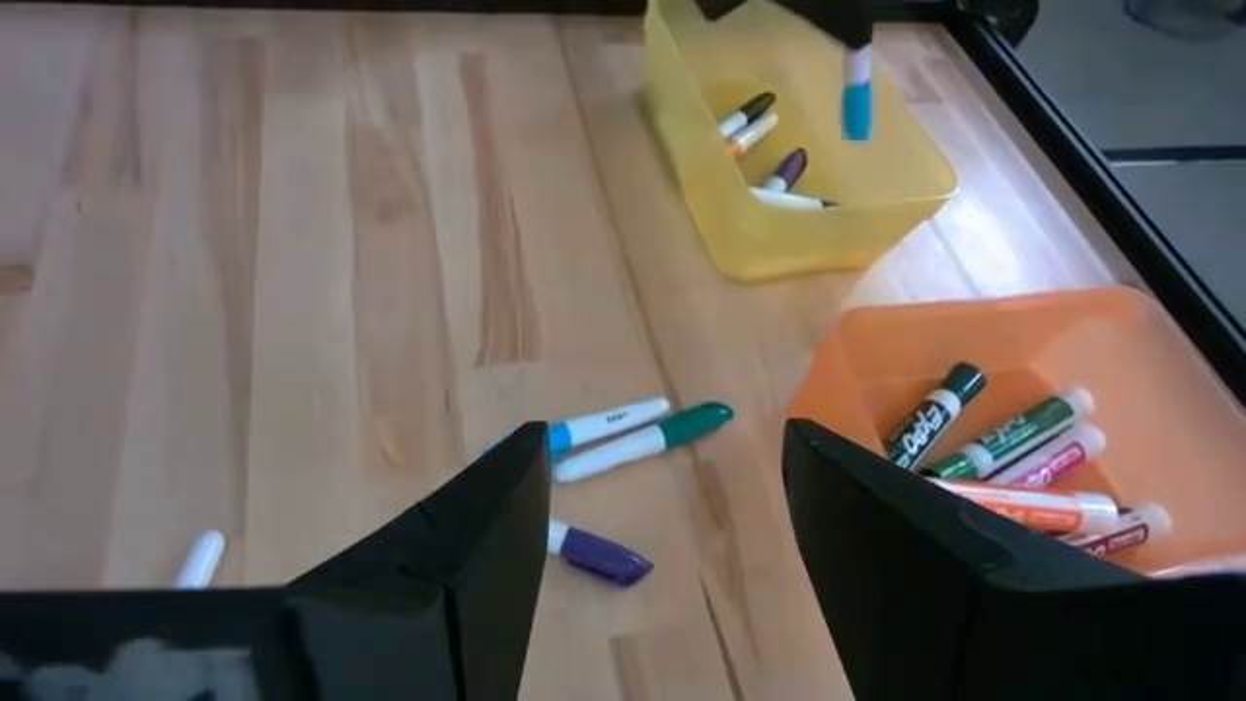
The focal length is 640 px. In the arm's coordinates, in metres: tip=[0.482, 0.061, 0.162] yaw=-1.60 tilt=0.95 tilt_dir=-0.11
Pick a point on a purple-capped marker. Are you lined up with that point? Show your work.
Purple-capped marker: at (590, 553)
Spot straight below the gripper: (595, 627)
Offset right in the image ≈ -0.003 m
Offset up in the image ≈ 0.027 m
Image right, in the arm's axes = (cos(yaw), sin(yaw)) = (cos(-1.60), sin(-1.60)) = (-0.029, -1.000)
Image up, in the arm's axes = (-sin(yaw), cos(yaw)) = (1.000, -0.029)
Move = offset right * image right + offset up * image up = -0.003 * (-0.029, -1.000) + 0.027 * (1.000, -0.029) = (0.027, 0.002) m
New position = tip + move = (0.482, 0.061) + (0.027, 0.002) = (0.509, 0.063) m
Length of the move = sqrt(0.027^2 + 0.002^2) = 0.027 m
Lined up (within 0.02 m)? 0.027 >= 0.02, so no
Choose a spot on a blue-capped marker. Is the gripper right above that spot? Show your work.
Blue-capped marker: at (590, 427)
Spot straight below the gripper: (595, 627)
Offset right in the image ≈ -0.005 m
Offset up in the image ≈ 0.082 m
Image right, in the arm's axes = (cos(yaw), sin(yaw)) = (cos(-1.60), sin(-1.60)) = (-0.029, -1.000)
Image up, in the arm's axes = (-sin(yaw), cos(yaw)) = (1.000, -0.029)
Move = offset right * image right + offset up * image up = -0.005 * (-0.029, -1.000) + 0.082 * (1.000, -0.029) = (0.082, 0.003) m
New position = tip + move = (0.482, 0.061) + (0.082, 0.003) = (0.564, 0.064) m
Length of the move = sqrt(0.082^2 + 0.003^2) = 0.082 m
Lined up (within 0.02 m)? 0.082 >= 0.02, so no
